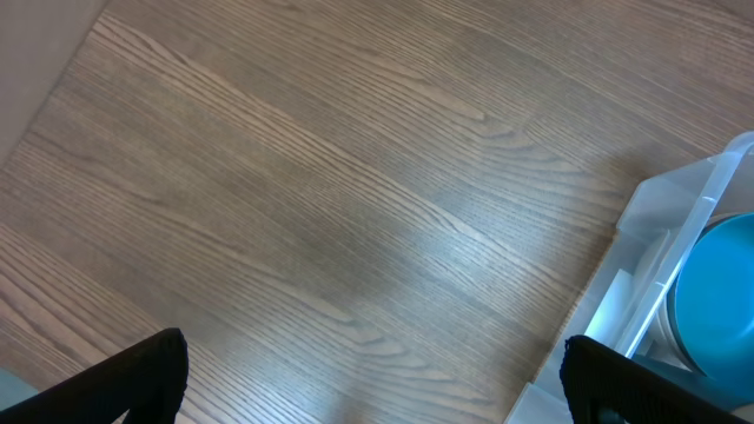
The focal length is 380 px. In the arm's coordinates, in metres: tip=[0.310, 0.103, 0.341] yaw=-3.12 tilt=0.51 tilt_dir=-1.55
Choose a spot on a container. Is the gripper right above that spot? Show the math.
Container: at (660, 230)
Going straight down, the gripper lands at: (377, 259)
Error right in the image ≈ 0.283 m
Error up in the image ≈ 0.036 m
Image right, in the arm's axes = (cos(yaw), sin(yaw)) = (cos(-3.12), sin(-3.12)) = (-1.000, -0.022)
Image up, in the arm's axes = (-sin(yaw), cos(yaw)) = (0.022, -1.000)
Move = error right × image right + error up × image up = 0.283 × (-1.000, -0.022) + 0.036 × (0.022, -1.000) = (-0.282, -0.042) m
Goal = tip + move = (0.310, 0.103) + (-0.282, -0.042) = (0.028, 0.061) m
Length of the move = √((-0.282)² + (-0.042)²) = 0.285 m
Lined up (within 0.02 m)? 0.285 ≥ 0.02, so no
